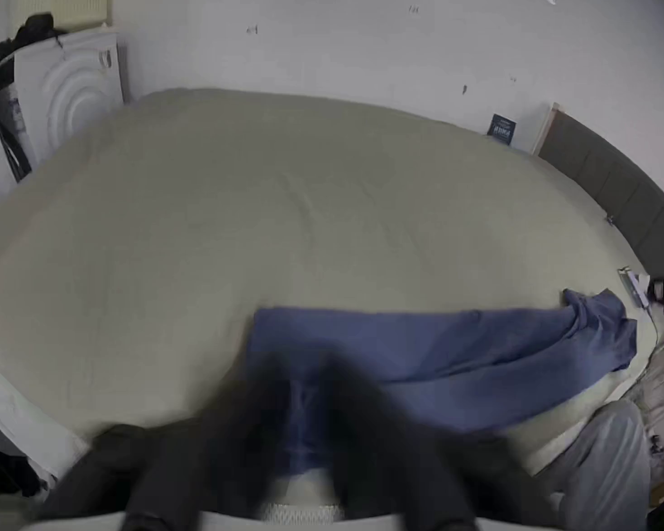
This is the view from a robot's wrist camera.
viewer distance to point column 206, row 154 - 42.1 cm
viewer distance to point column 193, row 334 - 21.6 cm
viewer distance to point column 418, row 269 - 32.4 cm
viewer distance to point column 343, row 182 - 42.5 cm
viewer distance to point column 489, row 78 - 85.0 cm
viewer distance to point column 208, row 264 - 26.9 cm
